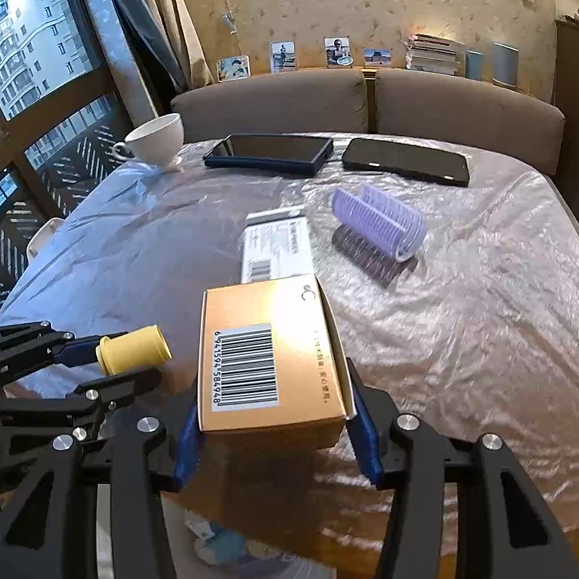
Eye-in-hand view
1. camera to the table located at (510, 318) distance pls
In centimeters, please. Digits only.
16.2
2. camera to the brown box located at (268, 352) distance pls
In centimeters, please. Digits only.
9.5
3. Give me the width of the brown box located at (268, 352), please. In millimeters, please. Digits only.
48
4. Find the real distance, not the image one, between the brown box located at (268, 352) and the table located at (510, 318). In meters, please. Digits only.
0.178
